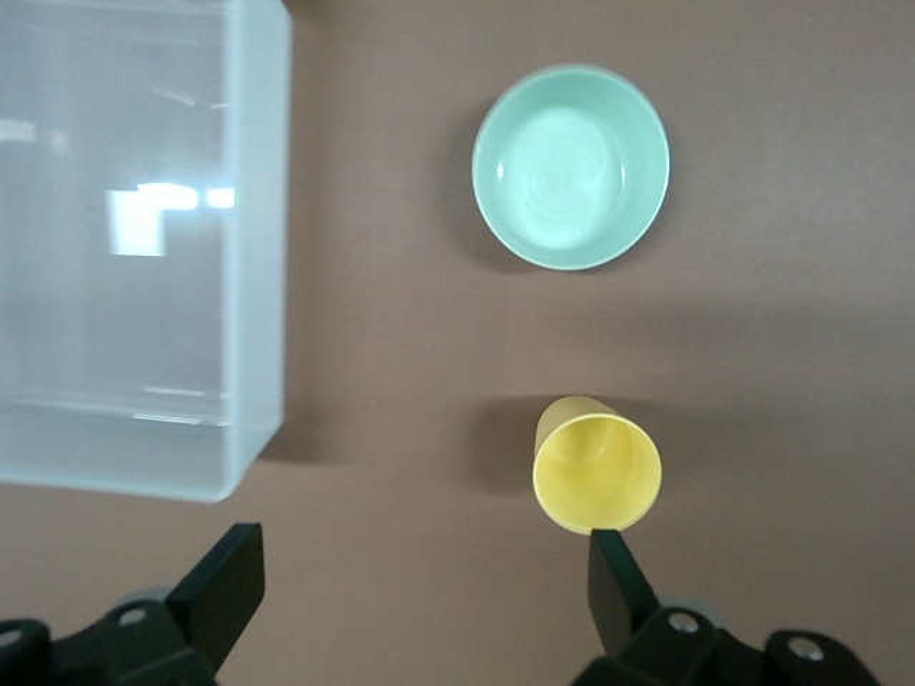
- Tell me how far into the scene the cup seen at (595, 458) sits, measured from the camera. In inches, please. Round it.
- 16 inches
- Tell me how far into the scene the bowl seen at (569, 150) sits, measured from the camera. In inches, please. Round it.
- 15 inches
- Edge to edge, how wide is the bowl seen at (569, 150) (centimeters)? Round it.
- 12 centimeters
